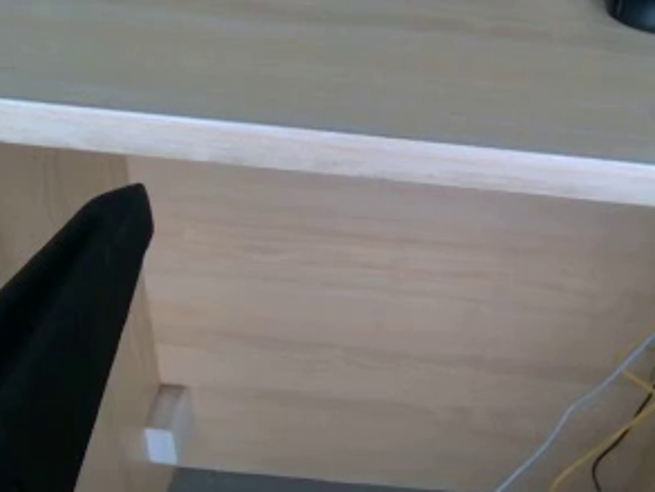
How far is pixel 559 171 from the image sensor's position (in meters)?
0.259

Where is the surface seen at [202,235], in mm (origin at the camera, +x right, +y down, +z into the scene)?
(-148, -12, 881)

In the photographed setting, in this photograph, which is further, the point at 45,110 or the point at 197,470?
the point at 197,470

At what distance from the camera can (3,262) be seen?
588 millimetres

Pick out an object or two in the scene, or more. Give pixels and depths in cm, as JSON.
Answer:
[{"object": "counter", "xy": [343, 48], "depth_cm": 32.0}]

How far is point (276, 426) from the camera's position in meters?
1.097

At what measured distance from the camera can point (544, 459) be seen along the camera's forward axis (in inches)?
41.14

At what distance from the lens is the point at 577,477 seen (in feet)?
3.434

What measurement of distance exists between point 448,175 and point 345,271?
0.632 meters

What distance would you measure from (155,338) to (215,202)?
10.04 inches

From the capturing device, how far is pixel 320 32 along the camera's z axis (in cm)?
33.2

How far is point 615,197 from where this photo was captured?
0.869 feet

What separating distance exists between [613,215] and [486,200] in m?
0.146

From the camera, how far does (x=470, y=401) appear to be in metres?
1.019

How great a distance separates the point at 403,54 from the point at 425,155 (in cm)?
7.7

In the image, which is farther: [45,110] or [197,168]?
[197,168]

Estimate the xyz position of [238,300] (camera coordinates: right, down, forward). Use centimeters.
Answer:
(-11.4, 7.0, 94.5)

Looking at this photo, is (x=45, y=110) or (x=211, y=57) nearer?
(x=45, y=110)
